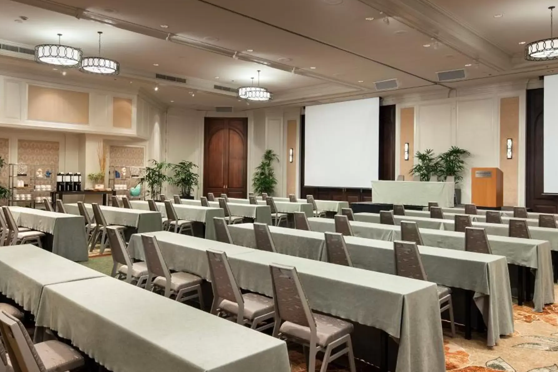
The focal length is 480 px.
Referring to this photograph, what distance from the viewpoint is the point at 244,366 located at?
5.72ft

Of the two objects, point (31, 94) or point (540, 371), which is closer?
point (540, 371)

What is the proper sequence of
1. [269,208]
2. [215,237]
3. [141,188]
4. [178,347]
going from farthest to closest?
1. [141,188]
2. [269,208]
3. [215,237]
4. [178,347]

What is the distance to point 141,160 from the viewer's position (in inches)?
631

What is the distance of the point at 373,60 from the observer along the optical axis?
1181cm

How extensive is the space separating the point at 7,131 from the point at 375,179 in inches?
422

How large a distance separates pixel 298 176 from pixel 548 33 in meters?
9.03

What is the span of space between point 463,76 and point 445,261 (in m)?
10.0

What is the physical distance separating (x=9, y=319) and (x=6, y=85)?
12827 millimetres

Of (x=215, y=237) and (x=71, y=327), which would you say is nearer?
(x=71, y=327)

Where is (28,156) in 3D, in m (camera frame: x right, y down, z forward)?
(-7.19, -0.81, 13.78)

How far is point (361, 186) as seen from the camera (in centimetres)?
1564

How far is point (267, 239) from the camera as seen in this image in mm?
5081

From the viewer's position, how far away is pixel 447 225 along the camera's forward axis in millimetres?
7627

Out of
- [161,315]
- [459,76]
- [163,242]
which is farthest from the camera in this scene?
[459,76]

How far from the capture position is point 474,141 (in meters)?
14.1

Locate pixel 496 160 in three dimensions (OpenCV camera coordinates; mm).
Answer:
(5975, -666, 13655)

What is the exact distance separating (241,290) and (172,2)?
5.88 meters

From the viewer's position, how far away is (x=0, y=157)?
43.5ft

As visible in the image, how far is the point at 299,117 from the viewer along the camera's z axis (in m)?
17.8

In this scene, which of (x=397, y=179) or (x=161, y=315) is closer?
(x=161, y=315)

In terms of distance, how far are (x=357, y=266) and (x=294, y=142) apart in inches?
522

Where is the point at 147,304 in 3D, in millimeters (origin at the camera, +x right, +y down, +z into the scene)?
(-677, 613, 2416)
